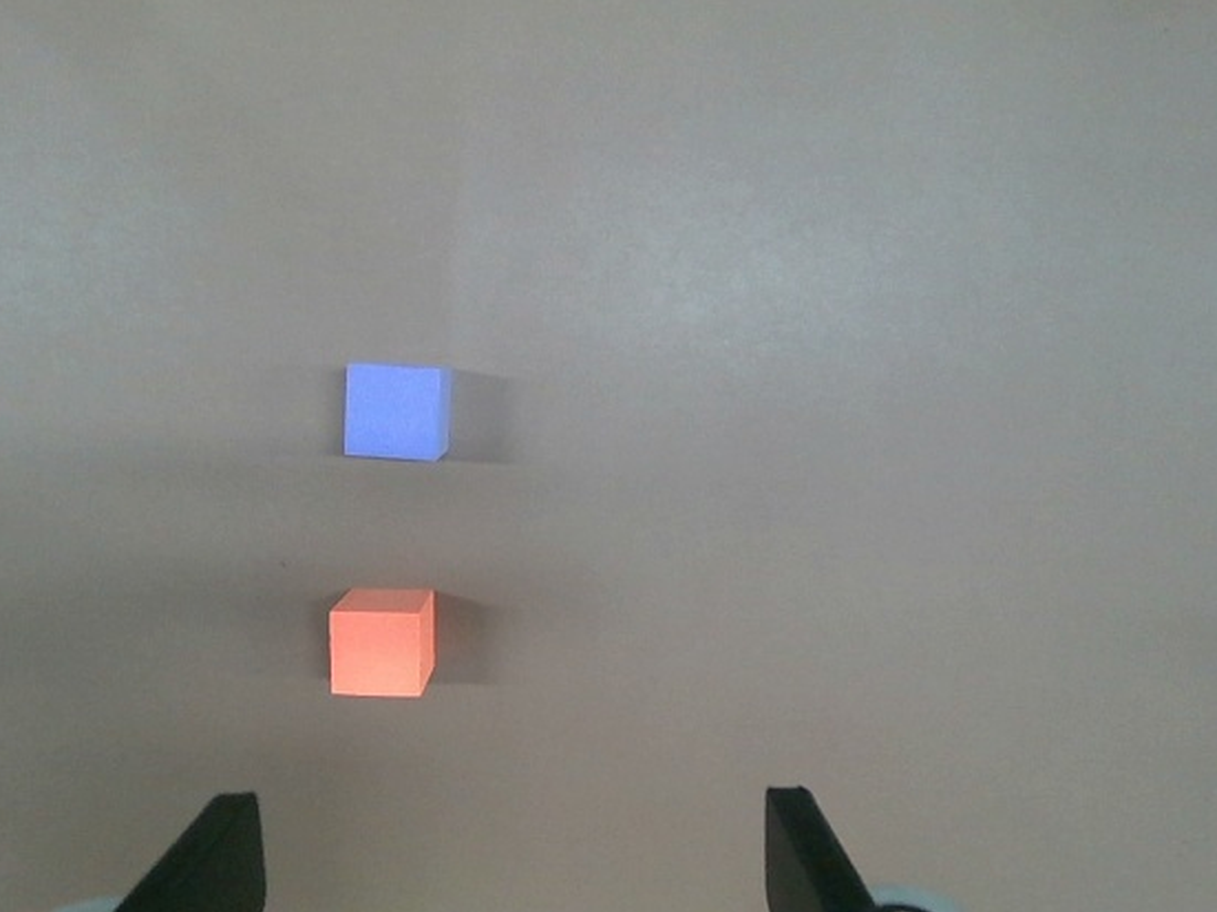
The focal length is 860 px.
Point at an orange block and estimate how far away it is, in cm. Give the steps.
Location: (381, 628)
Edges: (382, 590), (382, 696)
Apparent size = 696 − 590 = 106 px
Real size ≈ 7.5 cm
Depth = focal length × real size ÷ apparent size = 860 × 7.5 ÷ 106 = 60.8 cm
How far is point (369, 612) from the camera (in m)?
0.586
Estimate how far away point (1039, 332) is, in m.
0.605
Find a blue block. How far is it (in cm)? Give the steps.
Location: (396, 403)
Edges: (345, 409), (449, 415)
Apparent size = √((449 − 345)² + (415 − 409)²) = 104 px
Real size ≈ 6.8 cm
Depth = focal length × real size ÷ apparent size = 860 × 6.8 ÷ 104 = 56.2 cm
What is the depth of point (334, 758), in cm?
66.6
